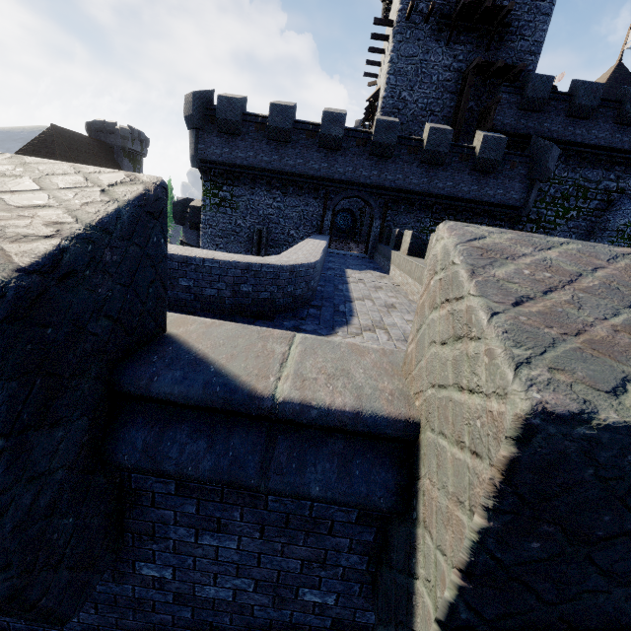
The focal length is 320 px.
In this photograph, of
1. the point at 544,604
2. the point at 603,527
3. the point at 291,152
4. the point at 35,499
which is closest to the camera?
the point at 603,527

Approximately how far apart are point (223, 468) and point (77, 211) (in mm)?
1429

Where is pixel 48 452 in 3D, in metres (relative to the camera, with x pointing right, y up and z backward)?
(-1.11, -0.57, -1.31)

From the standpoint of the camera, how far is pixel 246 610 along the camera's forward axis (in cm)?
218

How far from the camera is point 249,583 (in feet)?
6.88

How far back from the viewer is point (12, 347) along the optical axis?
1085mm

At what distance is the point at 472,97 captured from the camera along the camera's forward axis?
21.7 m

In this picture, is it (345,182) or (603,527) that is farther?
(345,182)

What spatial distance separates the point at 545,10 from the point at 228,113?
21.3 metres

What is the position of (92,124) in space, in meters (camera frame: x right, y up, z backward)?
(-39.93, 34.11, -56.41)

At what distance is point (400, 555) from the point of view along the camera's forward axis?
1.60m

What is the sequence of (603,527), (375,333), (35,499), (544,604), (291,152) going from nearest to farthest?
(603,527)
(544,604)
(35,499)
(375,333)
(291,152)

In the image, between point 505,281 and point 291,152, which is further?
point 291,152

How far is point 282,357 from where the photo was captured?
6.77 ft

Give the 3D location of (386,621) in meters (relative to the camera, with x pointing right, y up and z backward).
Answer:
(0.37, -1.60, -1.65)

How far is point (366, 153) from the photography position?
18.5 meters

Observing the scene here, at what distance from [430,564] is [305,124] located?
68.9 feet

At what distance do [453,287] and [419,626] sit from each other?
1425 millimetres

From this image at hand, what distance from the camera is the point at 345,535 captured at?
6.36 ft

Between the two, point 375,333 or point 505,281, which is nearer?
point 505,281

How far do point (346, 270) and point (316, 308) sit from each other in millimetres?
6725

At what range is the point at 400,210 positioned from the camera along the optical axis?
64.8 ft

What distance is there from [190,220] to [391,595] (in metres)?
25.9
